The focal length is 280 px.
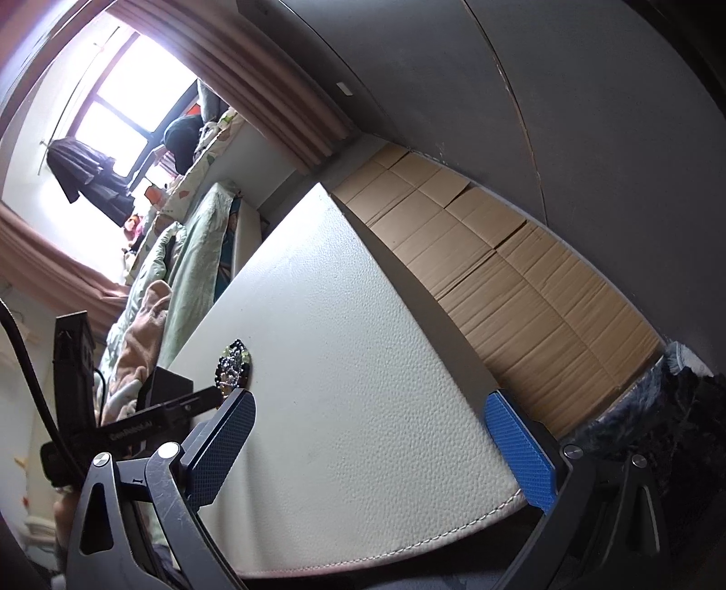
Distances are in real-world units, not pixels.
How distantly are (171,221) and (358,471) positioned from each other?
1944 millimetres

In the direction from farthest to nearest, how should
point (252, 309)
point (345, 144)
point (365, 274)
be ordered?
point (345, 144)
point (252, 309)
point (365, 274)

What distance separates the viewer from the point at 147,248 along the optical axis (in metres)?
1.468

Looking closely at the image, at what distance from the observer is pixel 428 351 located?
130mm

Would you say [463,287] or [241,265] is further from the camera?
[241,265]

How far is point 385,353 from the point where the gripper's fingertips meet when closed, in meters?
0.024

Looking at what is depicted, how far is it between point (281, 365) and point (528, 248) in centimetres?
59.5

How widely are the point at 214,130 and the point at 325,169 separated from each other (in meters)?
0.783

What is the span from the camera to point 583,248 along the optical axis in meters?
0.450

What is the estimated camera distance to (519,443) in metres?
0.074

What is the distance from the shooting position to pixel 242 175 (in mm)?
1451

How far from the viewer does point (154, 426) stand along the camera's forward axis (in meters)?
0.126

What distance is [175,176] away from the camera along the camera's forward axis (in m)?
1.793

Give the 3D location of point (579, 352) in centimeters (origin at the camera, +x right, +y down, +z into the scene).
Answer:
(39.5, 7.5, 40.7)

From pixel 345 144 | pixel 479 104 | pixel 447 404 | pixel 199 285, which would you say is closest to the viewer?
pixel 447 404

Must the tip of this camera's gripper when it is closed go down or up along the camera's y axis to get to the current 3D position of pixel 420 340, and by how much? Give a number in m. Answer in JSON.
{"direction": "up", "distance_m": 0.023}

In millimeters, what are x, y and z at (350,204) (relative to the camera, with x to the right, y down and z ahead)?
(-72, -455, 1122)

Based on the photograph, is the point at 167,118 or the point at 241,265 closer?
the point at 241,265

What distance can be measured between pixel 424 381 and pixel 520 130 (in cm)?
50.3

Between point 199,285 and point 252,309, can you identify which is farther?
point 199,285

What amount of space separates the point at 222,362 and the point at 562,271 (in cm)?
62.7

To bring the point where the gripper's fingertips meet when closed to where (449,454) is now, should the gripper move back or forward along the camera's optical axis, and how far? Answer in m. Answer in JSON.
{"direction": "back", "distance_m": 0.028}

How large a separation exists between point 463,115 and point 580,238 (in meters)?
0.375

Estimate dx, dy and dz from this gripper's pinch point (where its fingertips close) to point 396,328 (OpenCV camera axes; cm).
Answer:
(1.4, -2.8, 1.9)

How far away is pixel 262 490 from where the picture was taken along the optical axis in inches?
6.23

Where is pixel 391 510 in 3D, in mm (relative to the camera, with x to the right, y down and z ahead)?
(11, 90, 103)

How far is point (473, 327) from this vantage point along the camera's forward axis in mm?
570
